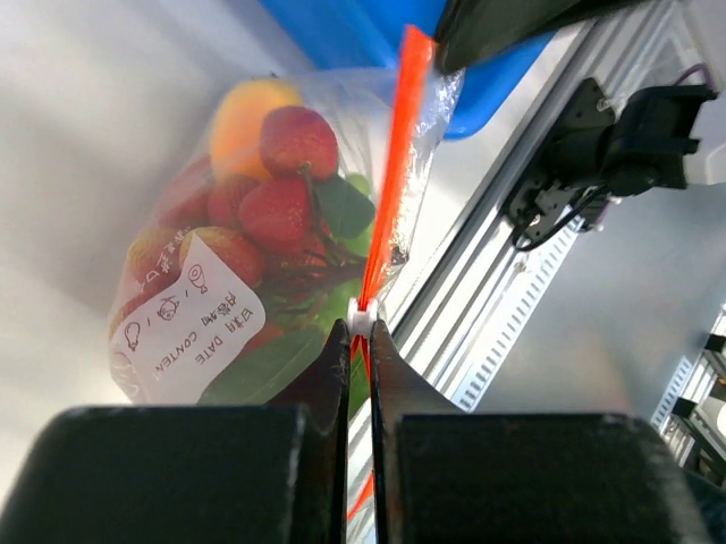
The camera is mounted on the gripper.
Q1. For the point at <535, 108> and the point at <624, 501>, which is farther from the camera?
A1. The point at <535, 108>.

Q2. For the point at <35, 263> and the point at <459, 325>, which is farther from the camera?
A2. The point at <459, 325>.

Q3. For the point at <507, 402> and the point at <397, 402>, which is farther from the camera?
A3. The point at <507, 402>.

